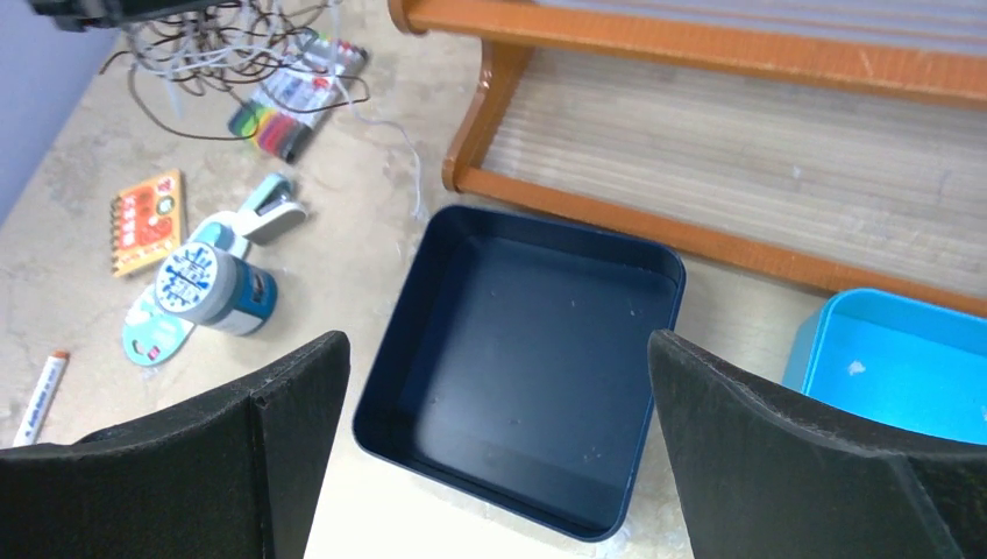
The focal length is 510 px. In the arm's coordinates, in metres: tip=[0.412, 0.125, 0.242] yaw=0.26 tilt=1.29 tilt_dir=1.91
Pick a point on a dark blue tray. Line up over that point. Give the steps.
Dark blue tray: at (505, 407)
Spot straight below the gripper: (588, 427)
Gap right in the picture: about -0.060 m
Gap up in the picture: about 0.017 m
Picture right, in the arm's axes = (cos(yaw), sin(yaw)) = (cos(0.26), sin(0.26)) = (0.966, 0.257)
Picture up, in the arm's axes = (-sin(yaw), cos(yaw)) = (-0.257, 0.966)
Move = gap right * picture right + gap up * picture up = -0.060 * (0.966, 0.257) + 0.017 * (-0.257, 0.966) = (-0.062, 0.001) m
Goal = tip + move = (0.412, 0.125) + (-0.062, 0.001) = (0.350, 0.126) m
Length of the move = sqrt((-0.062)^2 + 0.001^2) = 0.062 m
Lined up before the move (within 0.02 m)? 0.062 >= 0.02, so no
